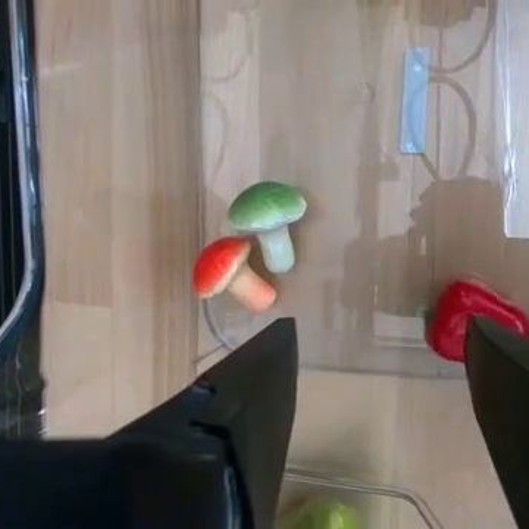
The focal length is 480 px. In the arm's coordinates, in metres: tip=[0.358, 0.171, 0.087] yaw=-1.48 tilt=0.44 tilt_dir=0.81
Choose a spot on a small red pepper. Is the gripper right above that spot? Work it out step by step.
Small red pepper: pixel (468, 300)
Spot straight below the gripper: (419, 305)
Gap right in the image ≈ 0.020 m
Gap up in the image ≈ 0.005 m
Image right, in the arm's axes = (cos(yaw), sin(yaw)) = (cos(-1.48), sin(-1.48)) = (0.091, -0.996)
Image up, in the arm's axes = (-sin(yaw), cos(yaw)) = (0.996, 0.091)
Move = gap right × image right + gap up × image up = 0.020 × (0.091, -0.996) + 0.005 × (0.996, 0.091) = (0.007, -0.019) m
Goal = tip + move = (0.358, 0.171) + (0.007, -0.019) = (0.365, 0.152) m
Length of the move = √(0.007² + (-0.019)²) = 0.02025 m
Lined up (within 0.02 m)? 0.02025 ≥ 0.02, so no
